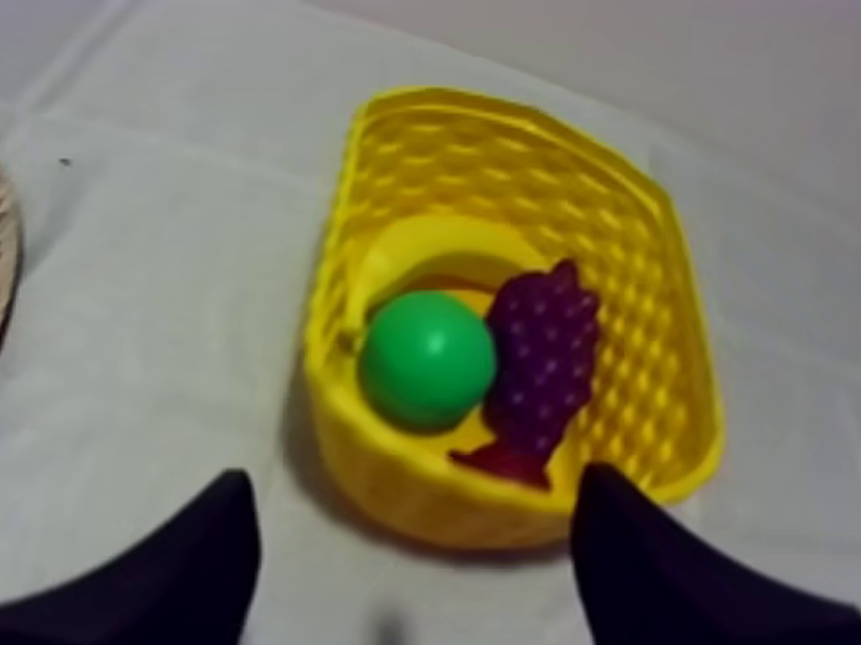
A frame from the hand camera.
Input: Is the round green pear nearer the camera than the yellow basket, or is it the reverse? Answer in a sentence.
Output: The round green pear is in front.
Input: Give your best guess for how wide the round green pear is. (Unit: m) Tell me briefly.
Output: Around 0.06 meters, I'd say.
